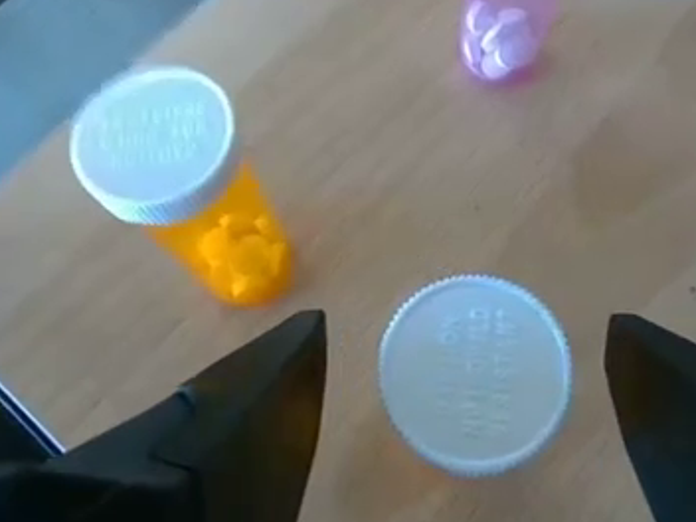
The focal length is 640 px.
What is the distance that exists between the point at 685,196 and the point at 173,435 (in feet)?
0.45

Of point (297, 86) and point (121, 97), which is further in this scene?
point (297, 86)

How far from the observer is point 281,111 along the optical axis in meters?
0.18

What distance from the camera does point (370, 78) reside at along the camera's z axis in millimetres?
176

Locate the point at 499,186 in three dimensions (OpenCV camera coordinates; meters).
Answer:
(0.039, -0.019, 0.160)

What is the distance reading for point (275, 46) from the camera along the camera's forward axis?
184 millimetres

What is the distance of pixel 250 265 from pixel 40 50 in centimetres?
156.6

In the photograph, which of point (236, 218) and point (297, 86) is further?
point (297, 86)

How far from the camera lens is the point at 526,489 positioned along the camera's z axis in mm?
136

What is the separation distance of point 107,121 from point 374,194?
0.07 m

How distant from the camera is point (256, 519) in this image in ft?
0.24

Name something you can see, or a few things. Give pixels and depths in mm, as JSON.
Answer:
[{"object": "white-capped bottle", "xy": [473, 372], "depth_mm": 84}, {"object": "orange bottle", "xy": [192, 198], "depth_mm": 104}]

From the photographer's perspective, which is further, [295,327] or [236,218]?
[236,218]

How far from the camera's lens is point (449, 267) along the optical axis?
155 millimetres

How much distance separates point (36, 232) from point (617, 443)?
0.496ft

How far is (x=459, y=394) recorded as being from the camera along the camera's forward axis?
0.08 meters

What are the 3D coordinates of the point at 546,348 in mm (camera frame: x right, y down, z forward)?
(27, 12, 83)

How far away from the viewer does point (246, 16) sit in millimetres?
190
